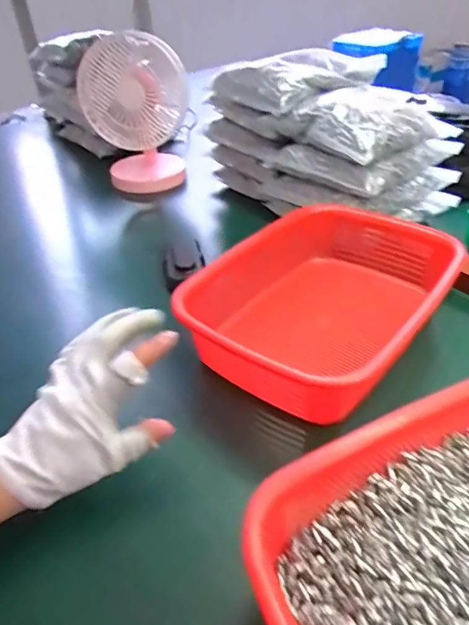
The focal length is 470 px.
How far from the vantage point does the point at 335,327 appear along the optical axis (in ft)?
1.685

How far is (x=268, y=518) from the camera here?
0.275 meters

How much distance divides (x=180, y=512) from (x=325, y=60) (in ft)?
2.019

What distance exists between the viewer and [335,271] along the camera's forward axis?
0.521 meters

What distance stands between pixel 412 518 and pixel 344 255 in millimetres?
384

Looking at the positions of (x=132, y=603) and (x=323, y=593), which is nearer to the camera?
(x=323, y=593)

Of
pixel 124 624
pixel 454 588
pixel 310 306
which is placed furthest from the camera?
pixel 310 306

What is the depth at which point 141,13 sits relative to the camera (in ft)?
4.353

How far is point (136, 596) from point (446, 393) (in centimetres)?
28.9

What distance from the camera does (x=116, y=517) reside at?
0.375 metres

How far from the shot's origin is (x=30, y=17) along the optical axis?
1.202 metres

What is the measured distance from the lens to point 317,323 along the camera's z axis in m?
0.517

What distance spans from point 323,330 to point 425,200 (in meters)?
0.300

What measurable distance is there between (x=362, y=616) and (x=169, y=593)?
0.637 ft

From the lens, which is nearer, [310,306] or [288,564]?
[288,564]

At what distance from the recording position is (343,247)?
60.4cm

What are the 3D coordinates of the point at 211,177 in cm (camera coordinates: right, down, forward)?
(-4.2, -24.3, 85.4)

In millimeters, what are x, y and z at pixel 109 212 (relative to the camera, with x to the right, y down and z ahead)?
(-297, -237, 1119)

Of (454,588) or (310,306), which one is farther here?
(310,306)

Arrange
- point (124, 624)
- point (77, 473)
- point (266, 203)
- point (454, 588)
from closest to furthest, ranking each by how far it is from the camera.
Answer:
point (454, 588) < point (77, 473) < point (124, 624) < point (266, 203)

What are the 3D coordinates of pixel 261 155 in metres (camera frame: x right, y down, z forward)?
(0.040, -0.234, 0.703)

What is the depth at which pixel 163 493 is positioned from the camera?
1.294 ft

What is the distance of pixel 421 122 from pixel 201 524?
0.549 m
